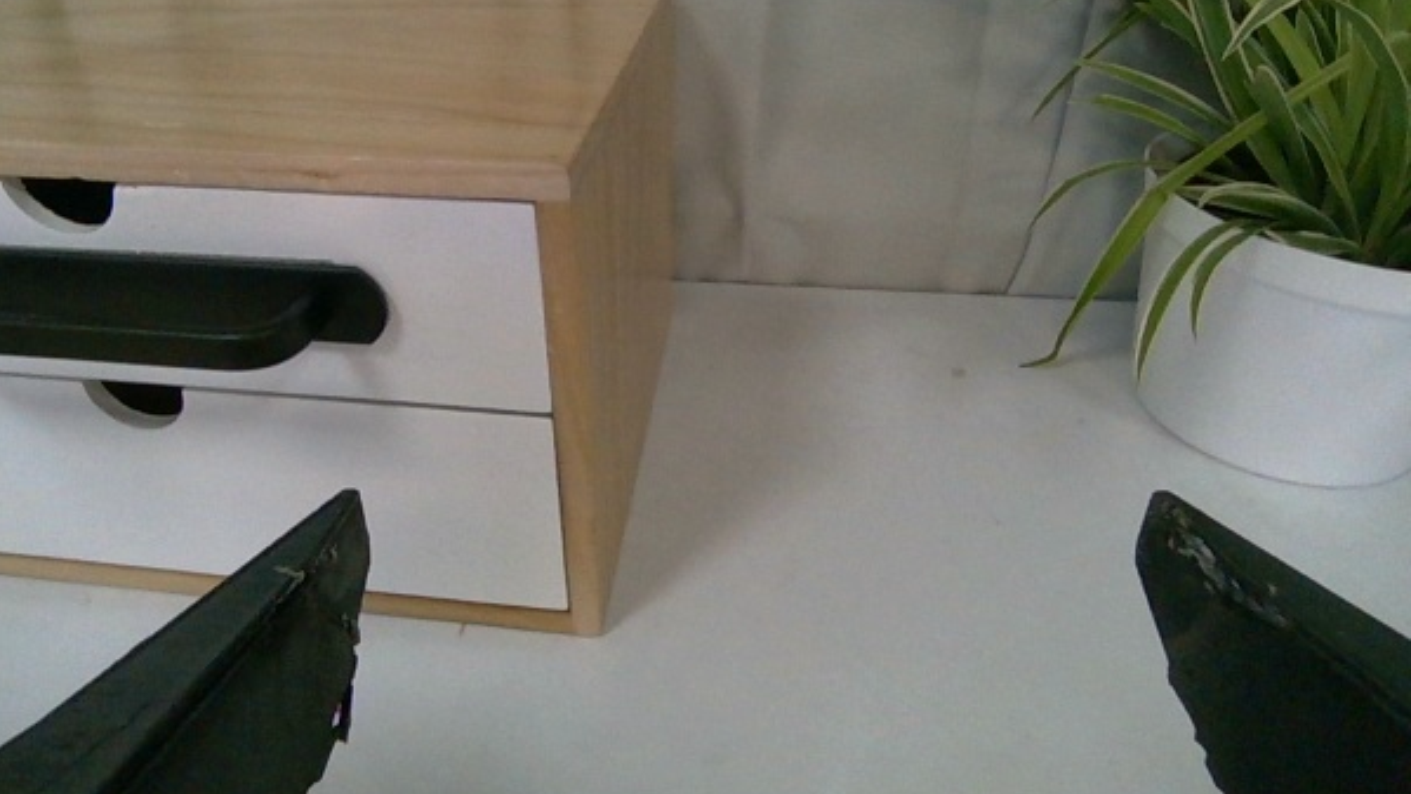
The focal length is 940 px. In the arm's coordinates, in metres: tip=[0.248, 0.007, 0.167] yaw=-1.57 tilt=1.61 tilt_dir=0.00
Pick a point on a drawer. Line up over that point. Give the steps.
Drawer: at (458, 293)
Where the gripper would land: below the image
Offset right in the image ≈ -0.073 m
Offset up in the image ≈ 0.189 m
Image right, in the arm's axes = (cos(yaw), sin(yaw)) = (cos(-1.57), sin(-1.57)) = (0.001, -1.000)
Image up, in the arm's axes = (-sin(yaw), cos(yaw)) = (1.000, 0.001)
Move = offset right × image right + offset up × image up = -0.073 × (0.001, -1.000) + 0.189 × (1.000, 0.001) = (0.189, 0.073) m
Target = tip + move = (0.248, 0.007) + (0.189, 0.073) = (0.437, 0.080) m
Distance to move = √(0.189² + 0.073²) = 0.203 m
Lined up before moving (within 0.02 m)? 0.203 ≥ 0.02, so no
